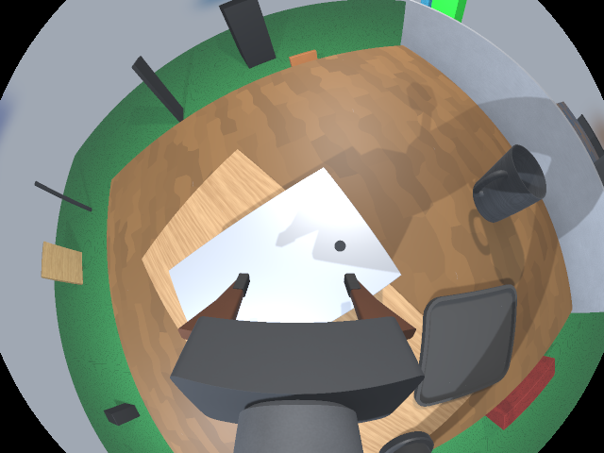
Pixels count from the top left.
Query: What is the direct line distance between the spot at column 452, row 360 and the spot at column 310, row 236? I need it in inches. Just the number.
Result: 10.7
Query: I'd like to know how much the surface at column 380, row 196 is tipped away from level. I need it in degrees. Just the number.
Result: 0
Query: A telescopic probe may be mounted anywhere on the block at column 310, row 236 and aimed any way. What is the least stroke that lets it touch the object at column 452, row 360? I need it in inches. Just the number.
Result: 3.0
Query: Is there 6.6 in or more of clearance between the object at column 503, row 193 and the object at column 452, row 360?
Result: no
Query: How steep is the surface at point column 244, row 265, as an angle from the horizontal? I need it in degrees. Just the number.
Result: 0
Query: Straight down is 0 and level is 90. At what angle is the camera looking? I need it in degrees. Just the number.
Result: 18
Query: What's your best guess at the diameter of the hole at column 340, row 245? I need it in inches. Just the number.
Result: 0.4
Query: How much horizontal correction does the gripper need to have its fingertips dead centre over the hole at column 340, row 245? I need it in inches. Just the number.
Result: 1.8
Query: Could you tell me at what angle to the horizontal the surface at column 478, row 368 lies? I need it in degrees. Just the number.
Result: 0
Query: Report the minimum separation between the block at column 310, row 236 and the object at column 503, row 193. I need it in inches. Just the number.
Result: 7.0
